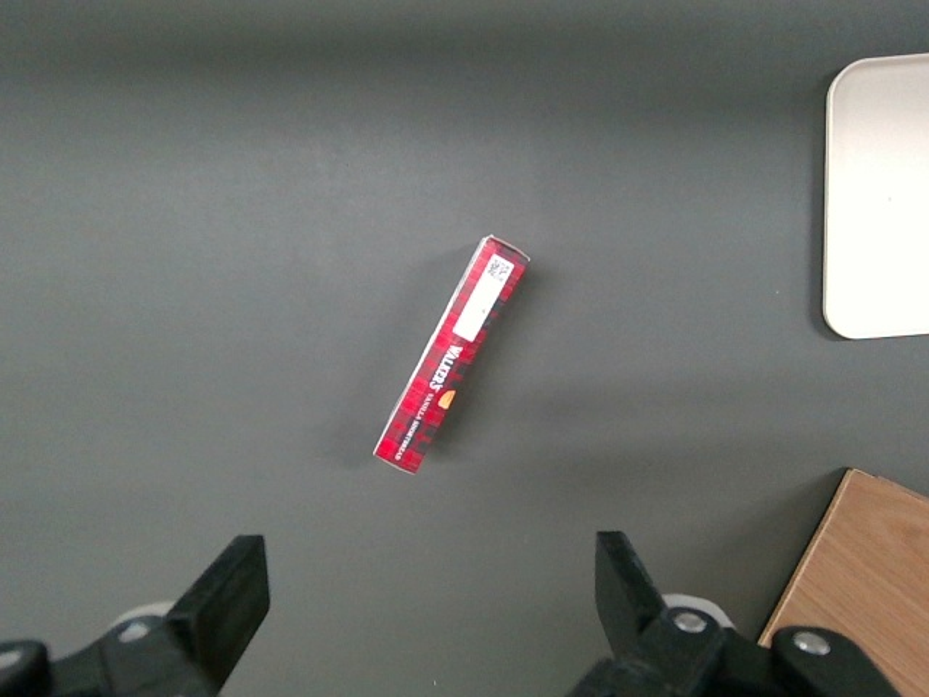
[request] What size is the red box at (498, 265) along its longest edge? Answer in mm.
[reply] 217 mm
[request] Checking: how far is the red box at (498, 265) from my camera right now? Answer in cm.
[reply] 46.4 cm
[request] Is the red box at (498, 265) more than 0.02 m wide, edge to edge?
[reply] Yes
